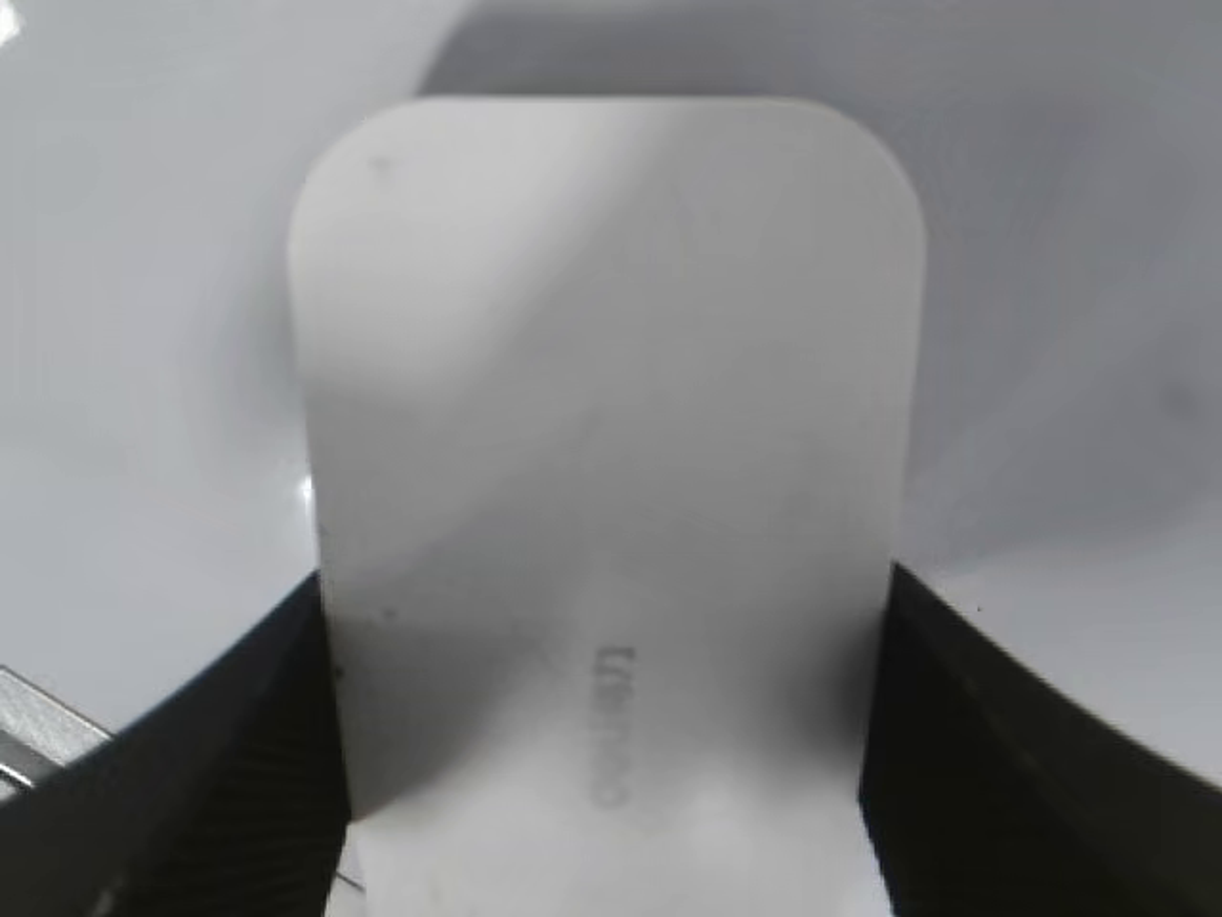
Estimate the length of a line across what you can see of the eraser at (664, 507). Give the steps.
True size ≈ 6.0 cm
Edge pixels: (316, 507), (898, 507)
Size in pixels = 898 - 316 = 582 px
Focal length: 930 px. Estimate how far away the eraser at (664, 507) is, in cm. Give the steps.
Depth = focal length · true size / size in pixels = 930 · 6.0 / 582 = 9.6 cm
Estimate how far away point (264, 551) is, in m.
0.149
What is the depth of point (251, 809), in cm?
7.9
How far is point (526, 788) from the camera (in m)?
0.109
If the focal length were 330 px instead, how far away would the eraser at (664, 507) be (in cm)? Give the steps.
Depth = focal length · true size / size in pixels = 330 · 6.0 / 582 = 3.4 cm
